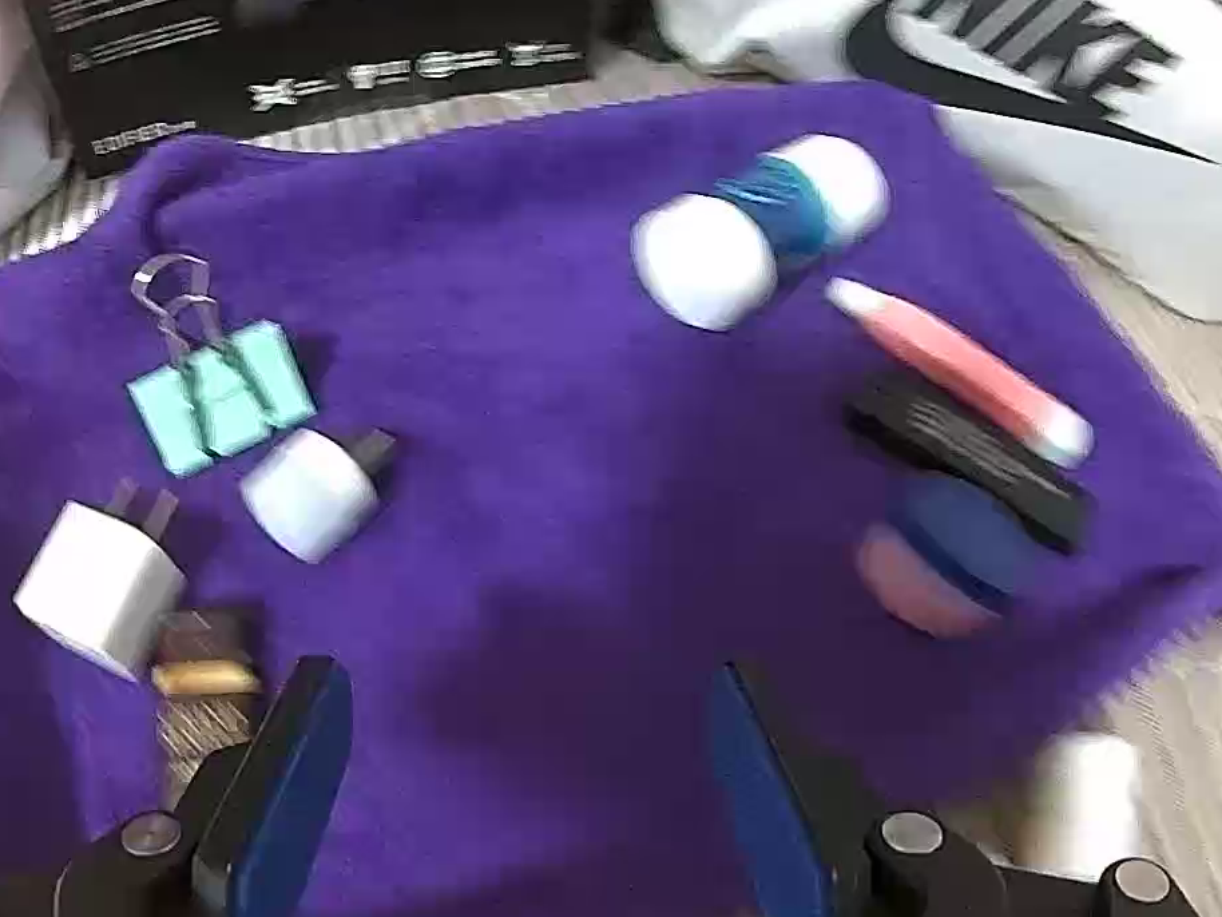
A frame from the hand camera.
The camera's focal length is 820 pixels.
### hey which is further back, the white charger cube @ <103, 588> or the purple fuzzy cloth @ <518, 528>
The purple fuzzy cloth.

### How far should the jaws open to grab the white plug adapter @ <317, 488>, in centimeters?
Roughly 3.6cm.

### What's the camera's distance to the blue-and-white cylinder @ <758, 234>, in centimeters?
Roughly 21.0cm.

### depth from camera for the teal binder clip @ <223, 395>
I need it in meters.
Roughly 0.199m.

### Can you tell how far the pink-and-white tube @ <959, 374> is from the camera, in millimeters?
Roughly 215mm.

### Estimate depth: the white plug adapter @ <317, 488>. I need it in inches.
Roughly 7.1in.

